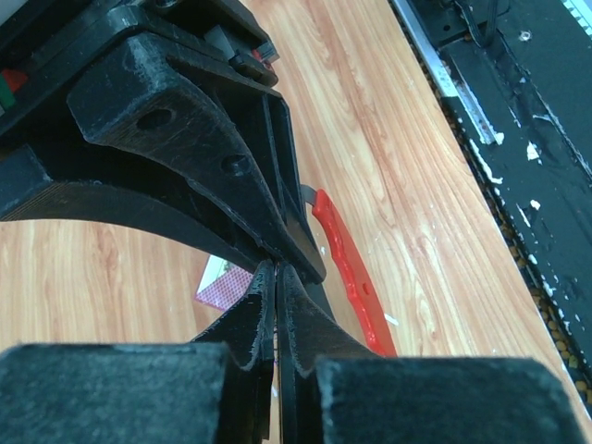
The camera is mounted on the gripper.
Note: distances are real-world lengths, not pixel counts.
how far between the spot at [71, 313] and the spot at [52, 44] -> My estimate is 41.1 cm.
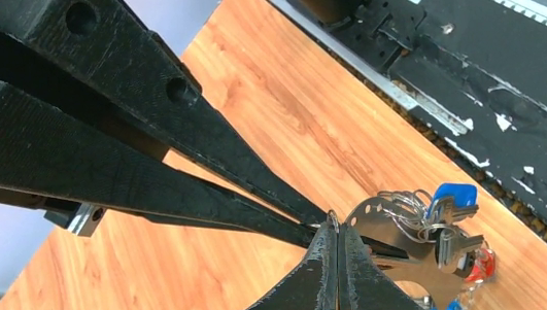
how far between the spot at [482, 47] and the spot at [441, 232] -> My estimate is 21.3 cm.
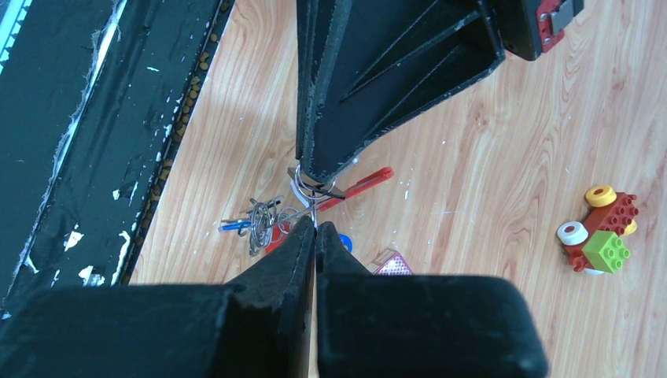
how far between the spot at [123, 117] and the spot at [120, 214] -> My estimate is 7.7 cm.
